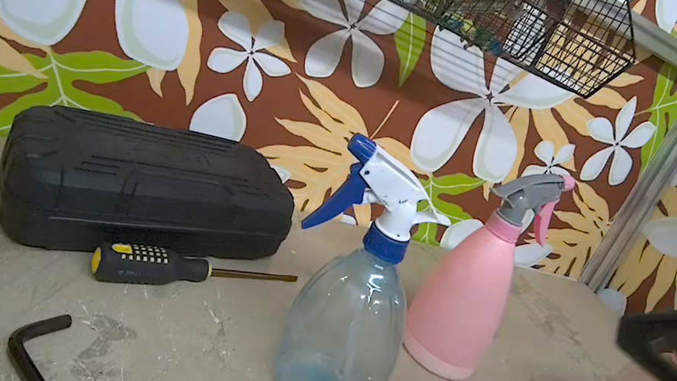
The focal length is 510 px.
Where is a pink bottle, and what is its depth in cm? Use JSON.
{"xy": [457, 310], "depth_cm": 47.0}
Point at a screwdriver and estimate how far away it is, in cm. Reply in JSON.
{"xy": [125, 262], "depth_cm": 39.5}
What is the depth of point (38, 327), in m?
0.333
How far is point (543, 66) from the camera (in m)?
0.662
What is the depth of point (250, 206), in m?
0.476
